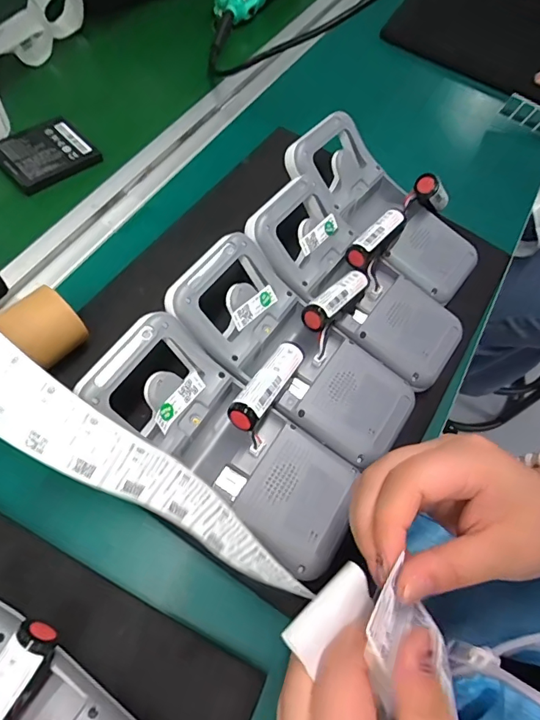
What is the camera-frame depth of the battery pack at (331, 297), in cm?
31.4
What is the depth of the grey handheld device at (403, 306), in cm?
33.2
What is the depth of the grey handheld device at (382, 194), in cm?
37.0
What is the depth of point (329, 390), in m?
0.285
